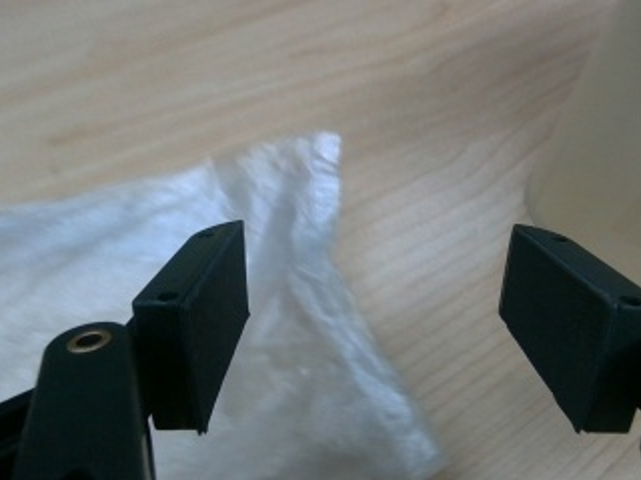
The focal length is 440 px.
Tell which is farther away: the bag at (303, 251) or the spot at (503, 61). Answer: The spot at (503, 61) is the more distant one.
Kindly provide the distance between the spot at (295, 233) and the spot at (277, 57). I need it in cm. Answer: Just about 10.7 cm.
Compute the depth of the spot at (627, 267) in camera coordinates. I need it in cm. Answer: 13.7 cm from the camera.
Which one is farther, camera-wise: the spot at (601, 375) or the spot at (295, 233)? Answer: Looks like the spot at (295, 233).
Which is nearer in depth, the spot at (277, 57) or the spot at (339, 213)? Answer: The spot at (339, 213).
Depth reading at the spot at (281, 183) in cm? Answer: The camera is 17.5 cm from the spot at (281, 183).
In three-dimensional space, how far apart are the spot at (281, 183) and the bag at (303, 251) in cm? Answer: Estimated: 3.3 cm.
